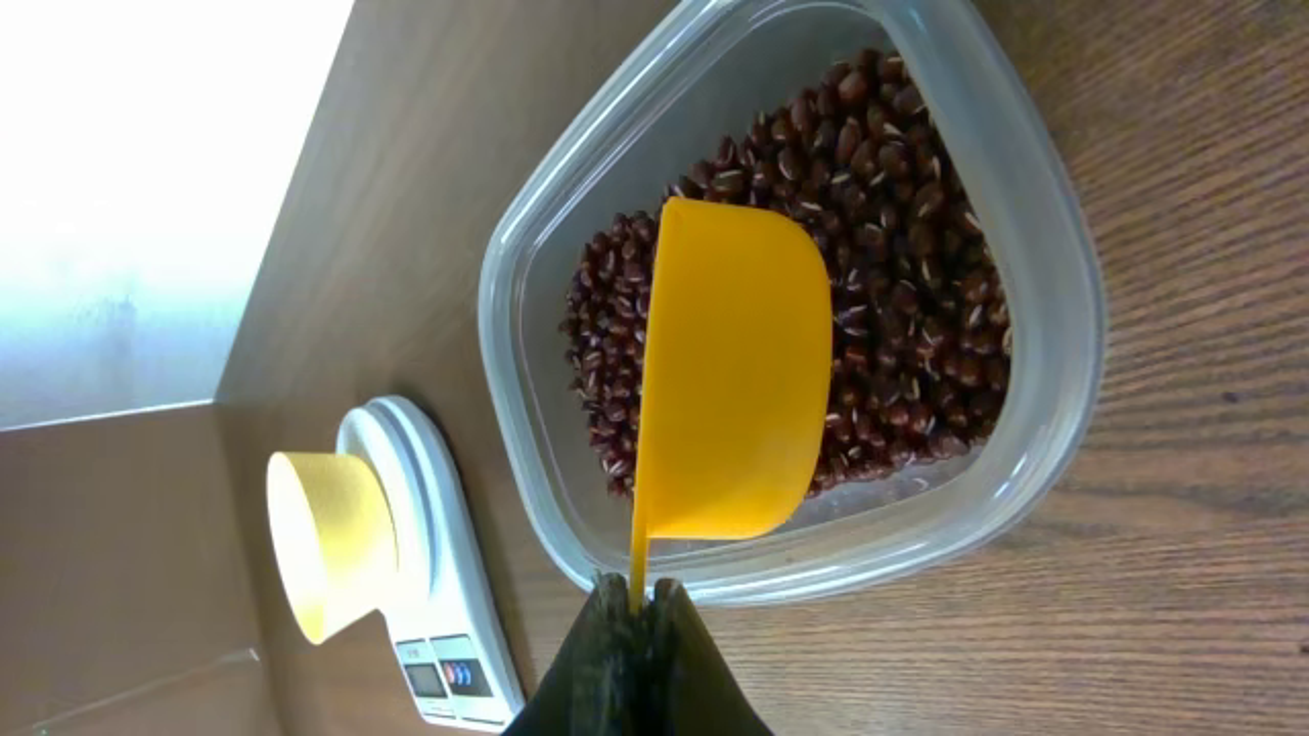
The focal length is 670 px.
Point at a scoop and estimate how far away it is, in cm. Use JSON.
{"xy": [739, 330], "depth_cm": 10.3}
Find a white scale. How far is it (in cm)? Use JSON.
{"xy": [442, 624], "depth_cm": 40.7}
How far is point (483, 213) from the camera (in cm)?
35.6
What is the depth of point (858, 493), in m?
0.17
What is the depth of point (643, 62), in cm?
14.5
